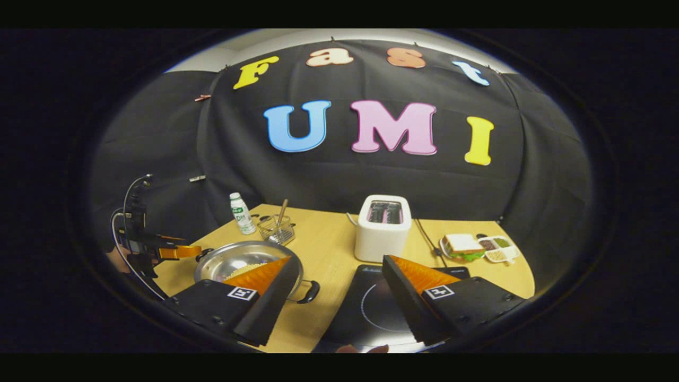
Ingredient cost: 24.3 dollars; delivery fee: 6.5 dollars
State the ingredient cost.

The ingredient cost is 24.3 dollars.

Tell me how far into the scene the pot @ <233, 260> sits, measured from the camera. Tell me briefly.

Approximately 31.7 cm.

Which is closer: the cooktop @ <371, 302>, the spot @ <467, 247>? Answer in a sentence.

The cooktop is nearer.

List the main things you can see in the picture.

There is a toaster, a metal pan, a bottle, a glass container, a cooktop, some food and gripper fingers around a wooden table, with colourful letters on a black curtain behind.

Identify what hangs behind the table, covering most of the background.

A black curtain

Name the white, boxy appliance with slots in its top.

It is a toaster.

